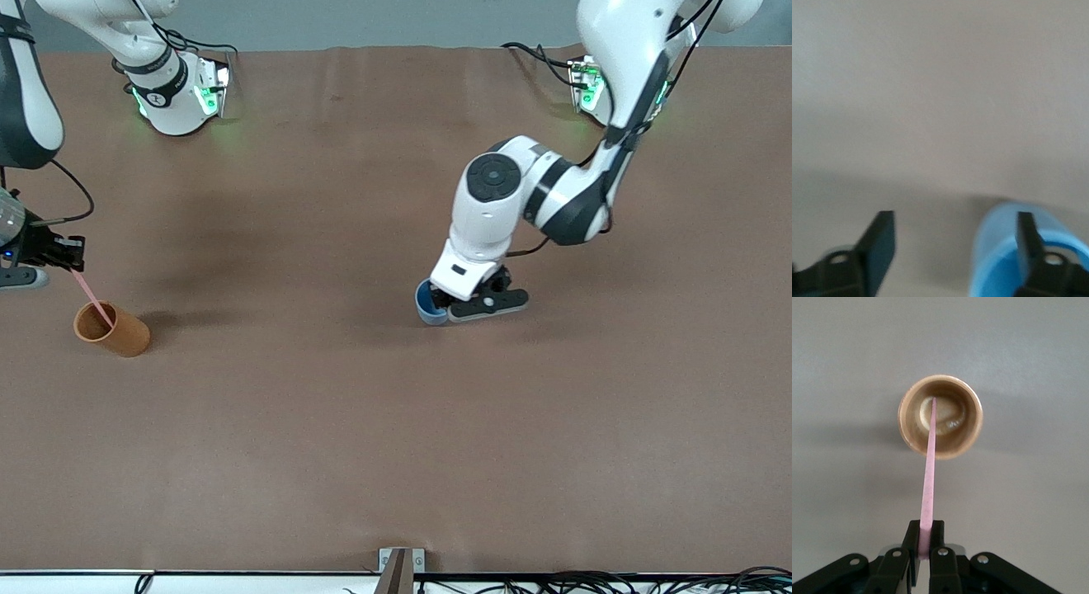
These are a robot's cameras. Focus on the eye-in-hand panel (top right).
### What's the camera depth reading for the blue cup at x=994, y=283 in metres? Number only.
0.197

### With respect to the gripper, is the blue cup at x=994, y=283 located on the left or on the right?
right

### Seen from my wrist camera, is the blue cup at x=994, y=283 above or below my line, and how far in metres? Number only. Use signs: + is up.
-0.041

